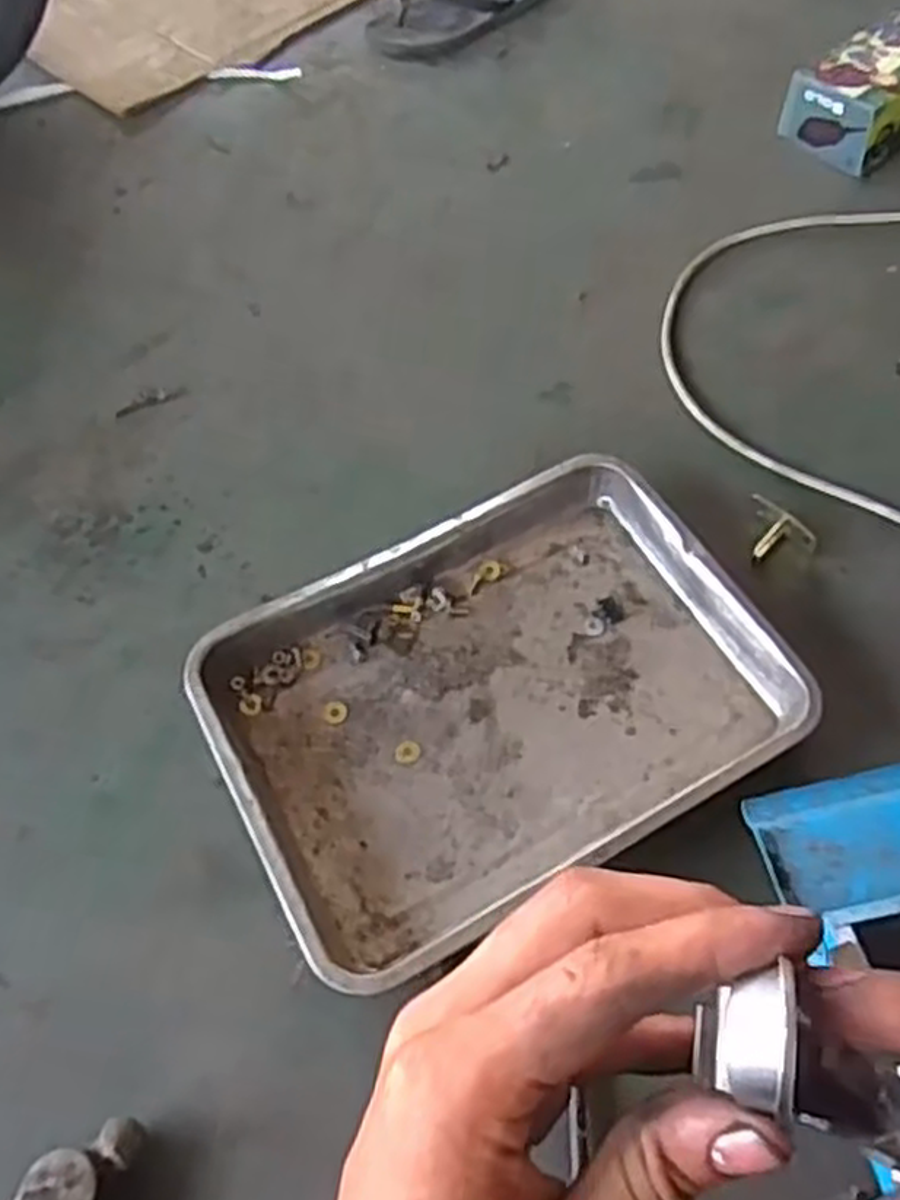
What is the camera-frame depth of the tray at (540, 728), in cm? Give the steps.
Opposite edges: (252, 849), (721, 568)
Actual size parallel to the image plane ≈ 40.6 cm
Size in the image = √((721 - 252)² + (849 - 568)²) = 547 px
Focal length ≈ 1010 px
Distance from the camera = focal length × actual size / size in the image = 1010 × 40.6 / 547 = 75.0 cm
